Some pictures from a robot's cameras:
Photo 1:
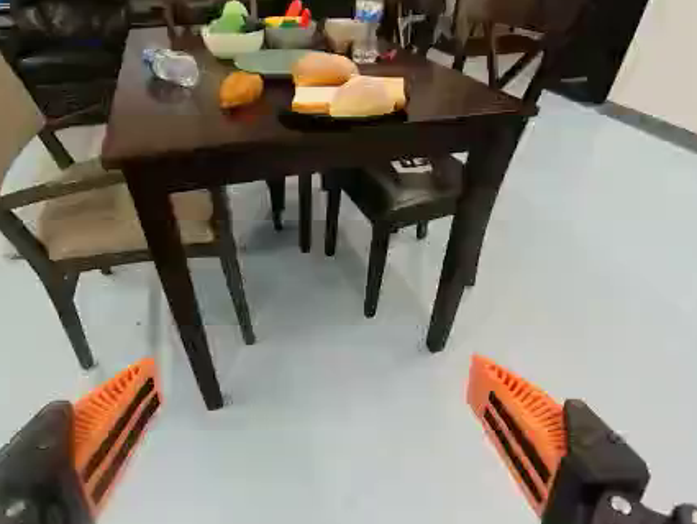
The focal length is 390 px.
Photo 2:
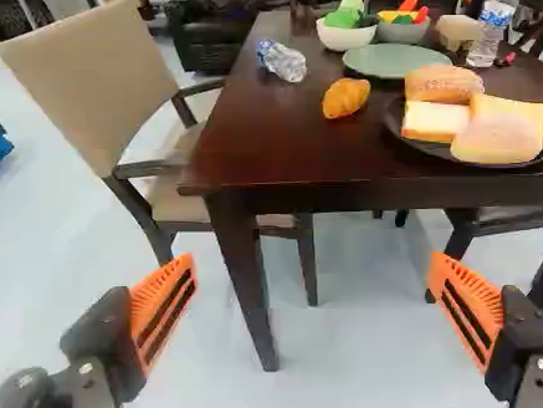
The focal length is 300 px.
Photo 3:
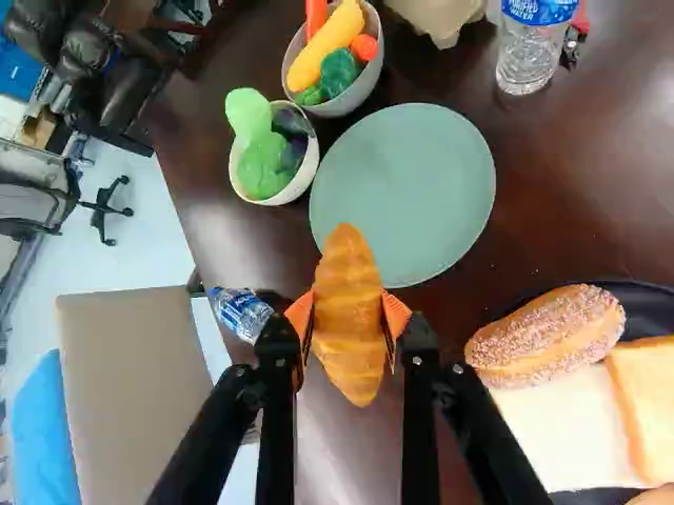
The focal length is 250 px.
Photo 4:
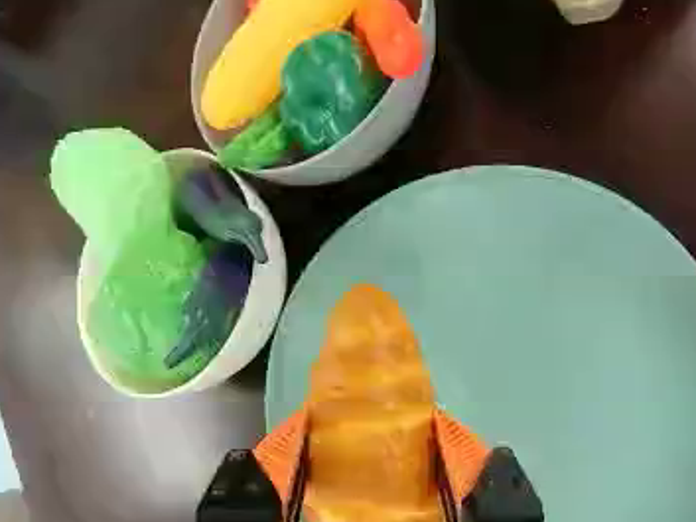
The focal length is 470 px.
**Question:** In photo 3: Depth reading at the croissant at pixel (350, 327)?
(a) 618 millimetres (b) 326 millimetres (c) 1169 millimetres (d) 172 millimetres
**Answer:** (d) 172 millimetres

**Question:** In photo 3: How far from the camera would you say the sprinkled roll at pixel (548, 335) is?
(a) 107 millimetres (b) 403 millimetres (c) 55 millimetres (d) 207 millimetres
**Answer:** (d) 207 millimetres

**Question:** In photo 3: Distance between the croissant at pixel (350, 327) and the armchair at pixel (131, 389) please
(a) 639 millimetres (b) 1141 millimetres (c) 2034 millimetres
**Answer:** (a) 639 millimetres

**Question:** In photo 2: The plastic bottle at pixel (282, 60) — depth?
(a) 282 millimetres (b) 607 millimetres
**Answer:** (b) 607 millimetres

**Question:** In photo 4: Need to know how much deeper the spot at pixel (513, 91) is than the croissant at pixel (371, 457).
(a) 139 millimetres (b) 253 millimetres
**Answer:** (a) 139 millimetres

